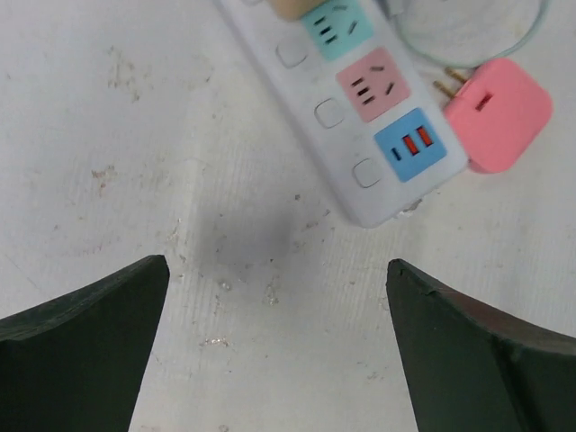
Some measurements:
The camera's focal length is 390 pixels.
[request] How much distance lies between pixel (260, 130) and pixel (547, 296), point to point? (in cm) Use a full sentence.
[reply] The straight-line distance between pixel (260, 130) and pixel (547, 296) is 23.3 cm.
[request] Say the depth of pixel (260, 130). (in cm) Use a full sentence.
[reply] From the viewpoint of this photo, pixel (260, 130) is 25.8 cm away.
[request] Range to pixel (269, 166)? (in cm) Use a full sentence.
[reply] The estimated depth of pixel (269, 166) from the camera is 25.9 cm.
